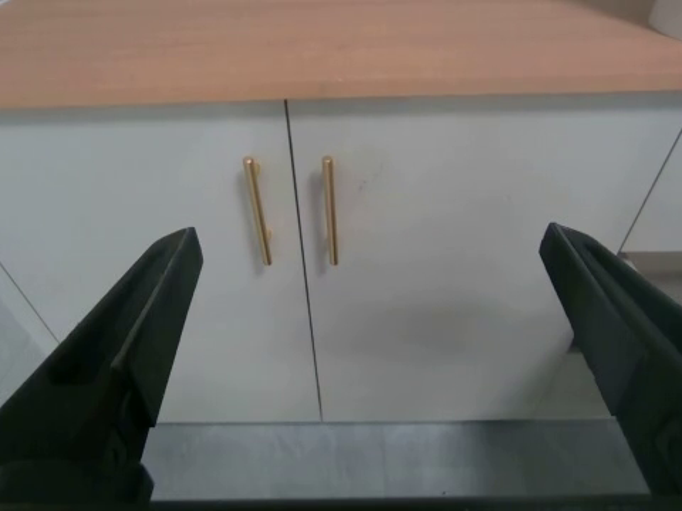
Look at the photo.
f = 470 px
### Estimate the distance from the camera to pixel [365, 165].
47.0 cm

### Point to any cabinet doors.
[313, 256]

### Do you think pixel [546, 189] or pixel [675, 88] is closer to the camera?
pixel [675, 88]

